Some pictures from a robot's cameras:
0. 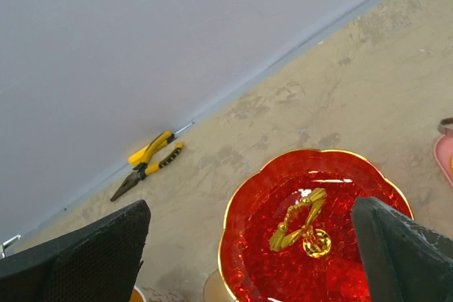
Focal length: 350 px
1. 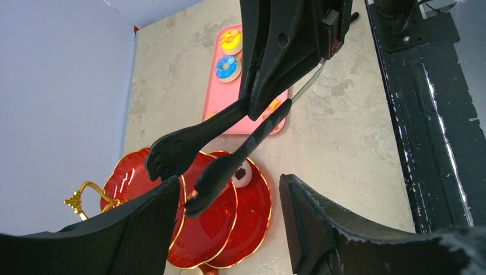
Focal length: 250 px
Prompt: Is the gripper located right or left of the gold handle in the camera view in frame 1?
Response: Right.

